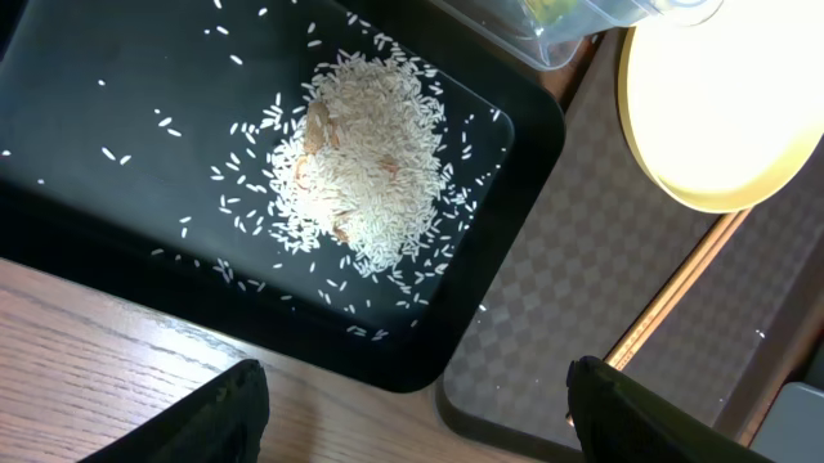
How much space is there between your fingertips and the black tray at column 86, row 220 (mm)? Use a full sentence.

The straight-line distance between the gripper tips and the black tray is 209 mm.

